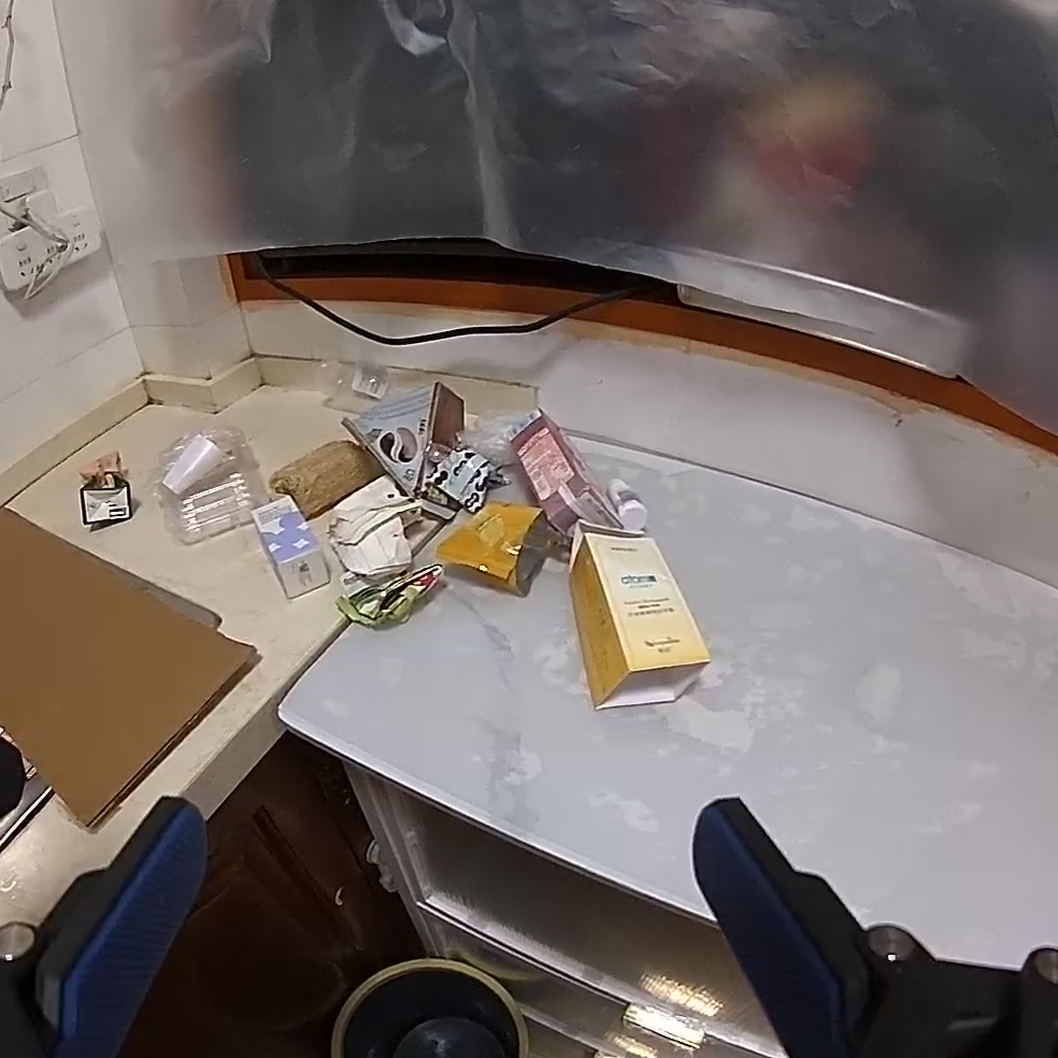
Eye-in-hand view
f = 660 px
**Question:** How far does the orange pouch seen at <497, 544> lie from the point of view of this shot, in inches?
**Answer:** 17.8 in.

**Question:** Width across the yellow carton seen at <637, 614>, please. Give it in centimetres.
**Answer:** 7.3 cm.

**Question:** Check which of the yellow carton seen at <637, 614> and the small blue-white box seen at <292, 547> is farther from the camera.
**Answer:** The small blue-white box.

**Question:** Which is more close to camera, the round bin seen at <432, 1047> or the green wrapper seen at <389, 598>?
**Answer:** The green wrapper.

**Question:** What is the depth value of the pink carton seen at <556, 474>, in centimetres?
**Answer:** 48.0 cm.

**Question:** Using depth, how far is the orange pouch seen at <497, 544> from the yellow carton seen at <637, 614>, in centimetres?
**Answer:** 11.6 cm.

